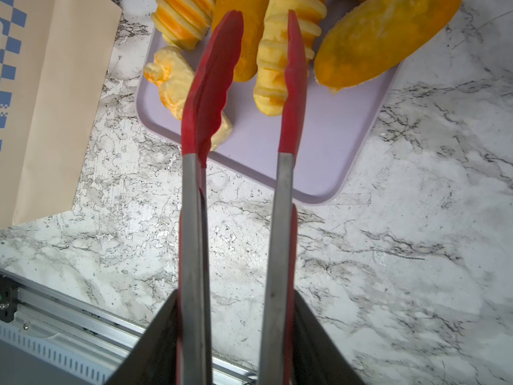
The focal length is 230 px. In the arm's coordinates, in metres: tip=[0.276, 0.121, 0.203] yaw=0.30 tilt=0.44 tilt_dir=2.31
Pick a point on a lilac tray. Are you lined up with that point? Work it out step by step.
Lilac tray: pixel (340, 115)
Where the gripper would land: (269, 205)
Error right in the picture ≈ 0.077 m
Error up in the picture ≈ 0.100 m
Picture right, in the arm's axes = (cos(yaw), sin(yaw)) = (cos(0.30), sin(0.30)) = (0.955, 0.296)
Picture up, in the arm's axes = (-sin(yaw), cos(yaw)) = (-0.296, 0.955)
Move = error right × picture right + error up × picture up = 0.077 × (0.955, 0.296) + 0.100 × (-0.296, 0.955) = (0.044, 0.118) m
New position = tip + move = (0.276, 0.121) + (0.044, 0.118) = (0.320, 0.239) m
Length of the move = √(0.044² + 0.118²) = 0.126 m
Lined up (within 0.02 m)? 0.126 ≥ 0.02, so no
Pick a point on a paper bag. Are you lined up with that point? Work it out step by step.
Paper bag: pixel (15, 36)
Where the gripper would land: (269, 205)
Error right in the picture ≈ -0.241 m
Error up in the picture ≈ 0.162 m
Picture right, in the arm's axes = (cos(yaw), sin(yaw)) = (cos(0.30), sin(0.30)) = (0.955, 0.296)
Picture up, in the arm's axes = (-sin(yaw), cos(yaw)) = (-0.296, 0.955)
Move = error right × picture right + error up × picture up = -0.241 × (0.955, 0.296) + 0.162 × (-0.296, 0.955) = (-0.278, 0.083) m
New position = tip + move = (0.276, 0.121) + (-0.278, 0.083) = (-0.002, 0.204) m
Length of the move = √((-0.278)² + 0.083²) = 0.290 m
Lined up (within 0.02 m)? 0.290 ≥ 0.02, so no
